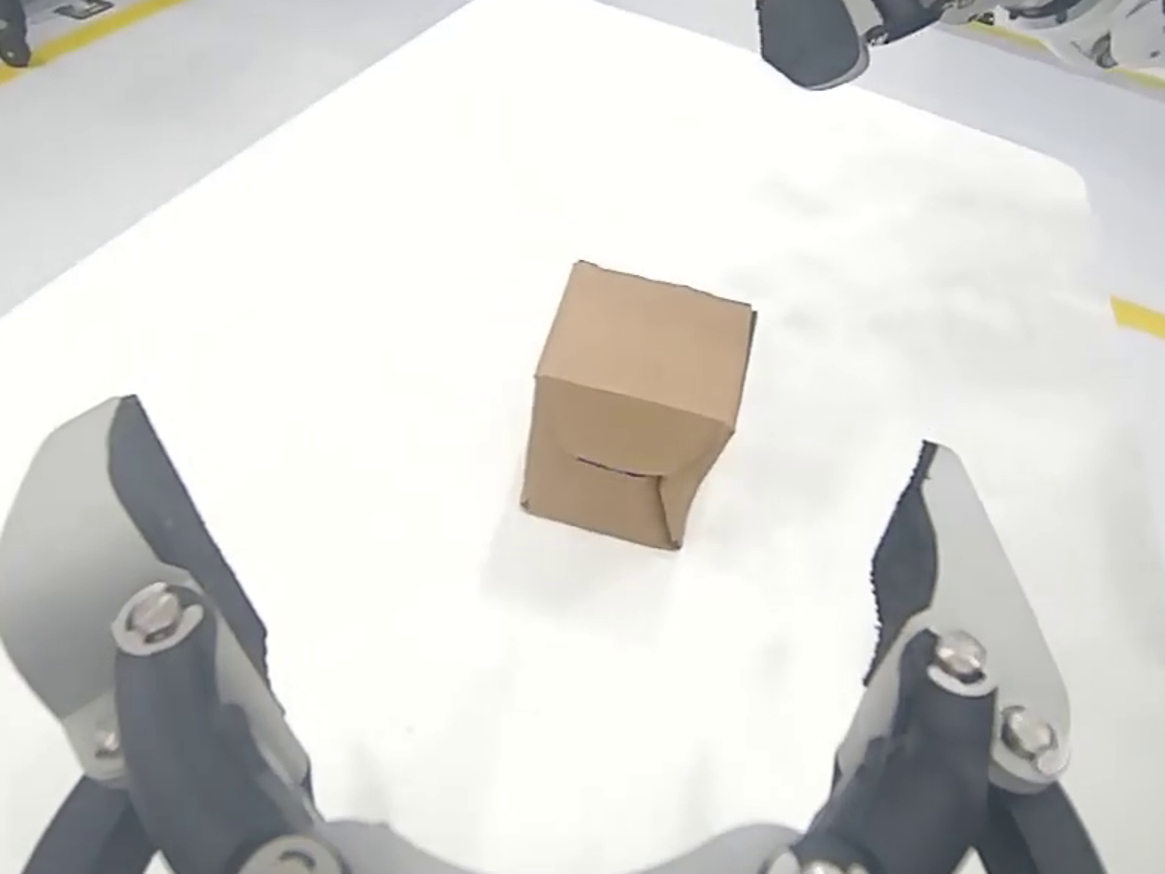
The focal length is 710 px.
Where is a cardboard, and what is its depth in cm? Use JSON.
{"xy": [645, 364], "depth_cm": 27.1}
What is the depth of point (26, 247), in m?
1.285
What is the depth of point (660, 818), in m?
0.251
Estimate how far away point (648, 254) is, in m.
0.463
